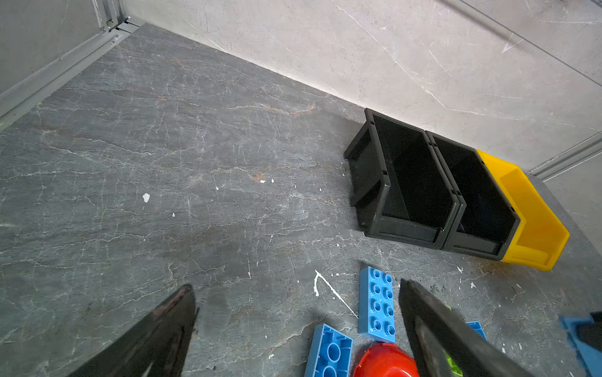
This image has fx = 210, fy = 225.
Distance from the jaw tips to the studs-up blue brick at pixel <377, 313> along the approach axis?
Approximately 80 mm.
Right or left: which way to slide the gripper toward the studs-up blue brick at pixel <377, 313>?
Right.
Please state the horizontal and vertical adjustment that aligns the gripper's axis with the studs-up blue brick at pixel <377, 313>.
Right: 84 mm, down: 136 mm.
